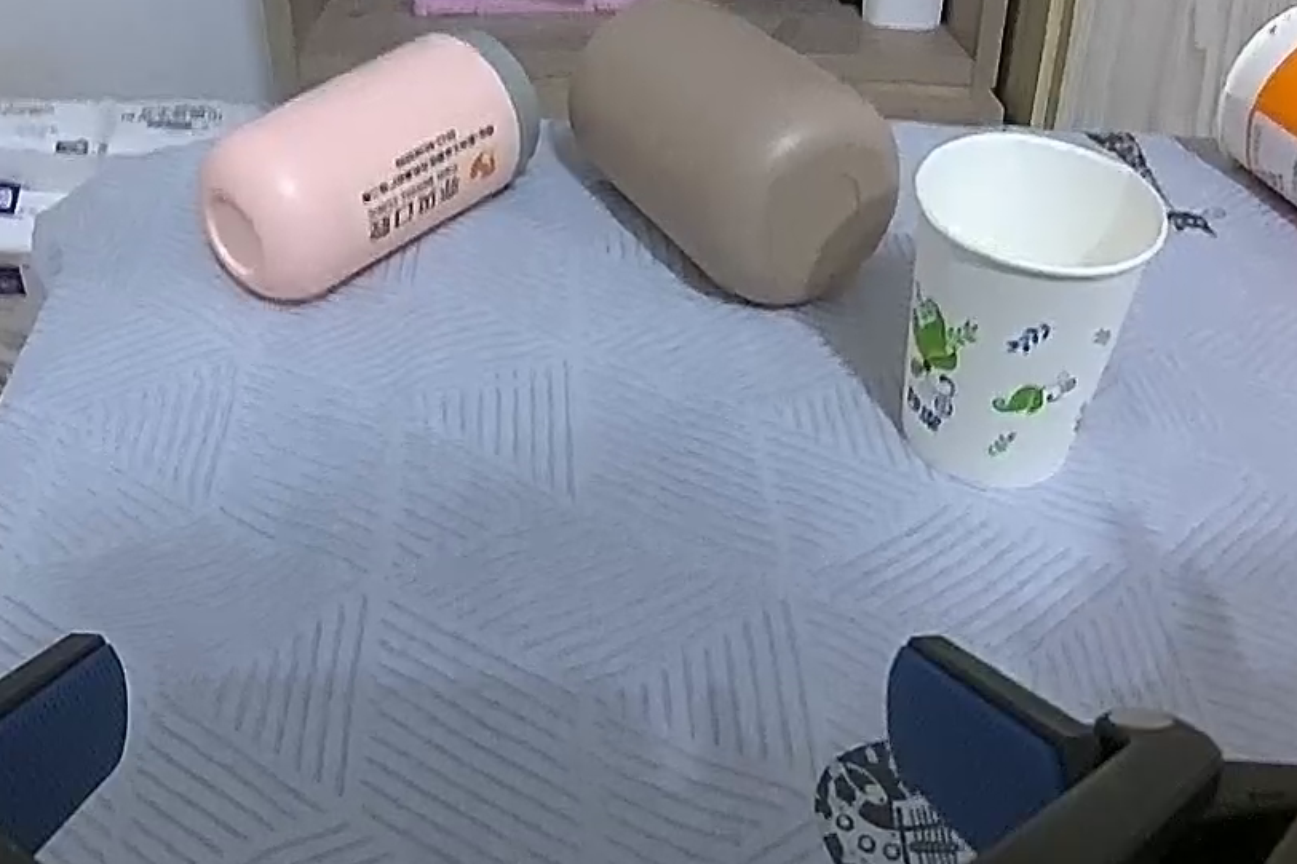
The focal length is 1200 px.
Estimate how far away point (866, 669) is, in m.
0.261
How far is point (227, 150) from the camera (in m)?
0.363
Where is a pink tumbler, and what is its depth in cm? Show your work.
Pixel: (430, 128)
Opposite edges: (213, 248), (524, 75)
Size in the image = √((524 − 213)² + (248 − 75)²) = 356 px
Physical size ≈ 12.1 cm
Depth = focal length × physical size ÷ size in the image = 1200 × 12.1 ÷ 356 = 40.8 cm
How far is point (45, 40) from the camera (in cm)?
113.1
